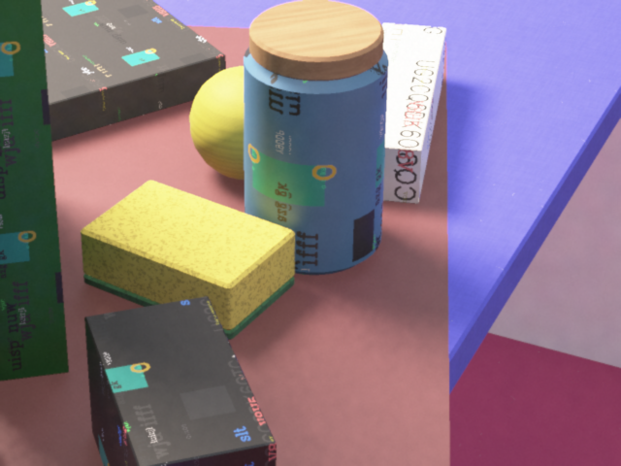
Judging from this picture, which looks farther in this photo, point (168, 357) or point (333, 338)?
point (333, 338)

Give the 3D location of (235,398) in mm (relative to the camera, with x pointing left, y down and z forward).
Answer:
(35, 77, 827)

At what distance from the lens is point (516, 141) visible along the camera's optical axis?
3.881 ft

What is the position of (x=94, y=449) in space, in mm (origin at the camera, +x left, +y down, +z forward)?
(111, 111, 910)

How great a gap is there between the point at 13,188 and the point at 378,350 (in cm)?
22.6

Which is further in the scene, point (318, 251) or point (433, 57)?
point (433, 57)

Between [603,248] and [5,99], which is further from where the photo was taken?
[603,248]

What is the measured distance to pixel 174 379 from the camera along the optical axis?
838 mm

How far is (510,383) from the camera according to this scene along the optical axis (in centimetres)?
201.7

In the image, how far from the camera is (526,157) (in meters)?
1.165

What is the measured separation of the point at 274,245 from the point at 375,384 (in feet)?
0.341

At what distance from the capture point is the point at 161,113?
120.7cm

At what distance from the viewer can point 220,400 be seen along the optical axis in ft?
2.708

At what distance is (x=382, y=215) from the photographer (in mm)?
1102

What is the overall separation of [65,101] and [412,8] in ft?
1.038

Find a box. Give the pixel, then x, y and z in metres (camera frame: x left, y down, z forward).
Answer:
(410, 106), at (-0.065, -0.081, 1.137)

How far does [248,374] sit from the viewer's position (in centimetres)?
96.4

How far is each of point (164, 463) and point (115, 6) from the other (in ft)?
1.851
